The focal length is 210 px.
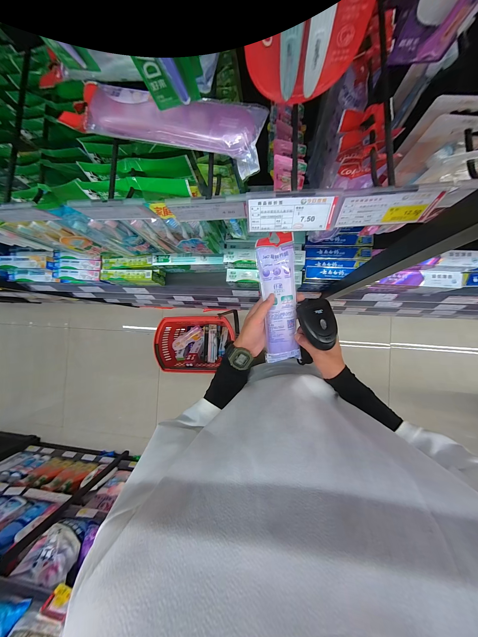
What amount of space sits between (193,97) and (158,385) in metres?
1.604

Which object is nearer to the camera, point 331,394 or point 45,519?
point 331,394

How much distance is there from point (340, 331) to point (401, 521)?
163.3 cm

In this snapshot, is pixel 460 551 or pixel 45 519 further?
pixel 45 519

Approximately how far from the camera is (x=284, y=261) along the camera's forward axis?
0.376 m

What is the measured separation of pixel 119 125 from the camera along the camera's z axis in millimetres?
253

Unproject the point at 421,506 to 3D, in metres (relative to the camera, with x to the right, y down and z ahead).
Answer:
(0.169, 0.175, 0.194)

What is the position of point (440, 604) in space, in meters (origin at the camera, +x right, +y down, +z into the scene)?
(0.128, 0.182, 0.133)

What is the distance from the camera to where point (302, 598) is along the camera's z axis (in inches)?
5.37

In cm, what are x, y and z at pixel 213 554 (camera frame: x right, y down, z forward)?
(-2.1, 18.9, 16.8)

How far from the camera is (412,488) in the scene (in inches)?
8.41

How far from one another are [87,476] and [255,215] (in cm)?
183.7

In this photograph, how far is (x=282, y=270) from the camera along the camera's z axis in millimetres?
382

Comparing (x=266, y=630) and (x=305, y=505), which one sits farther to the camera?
(x=305, y=505)

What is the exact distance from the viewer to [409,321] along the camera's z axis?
1.312 meters

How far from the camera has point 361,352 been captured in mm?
1412

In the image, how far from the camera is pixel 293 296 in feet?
1.306

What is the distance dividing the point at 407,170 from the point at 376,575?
0.462m

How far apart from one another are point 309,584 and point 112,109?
0.483 m

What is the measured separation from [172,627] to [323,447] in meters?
0.191

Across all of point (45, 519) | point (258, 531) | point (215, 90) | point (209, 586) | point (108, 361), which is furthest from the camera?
point (108, 361)

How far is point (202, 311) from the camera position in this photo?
1506 millimetres

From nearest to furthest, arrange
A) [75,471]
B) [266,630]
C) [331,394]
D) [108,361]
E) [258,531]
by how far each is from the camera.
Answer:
[266,630] < [258,531] < [331,394] < [75,471] < [108,361]
